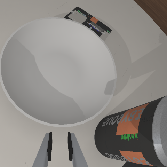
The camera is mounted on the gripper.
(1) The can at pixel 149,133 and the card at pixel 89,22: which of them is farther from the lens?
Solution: the card
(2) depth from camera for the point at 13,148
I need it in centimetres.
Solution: ~16.8 cm
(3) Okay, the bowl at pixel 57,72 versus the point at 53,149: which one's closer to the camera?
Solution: the point at 53,149
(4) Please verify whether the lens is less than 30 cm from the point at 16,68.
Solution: yes
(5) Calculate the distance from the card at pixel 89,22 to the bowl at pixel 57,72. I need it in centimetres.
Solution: ~12.8 cm
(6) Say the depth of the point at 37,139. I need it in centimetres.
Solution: ~18.3 cm
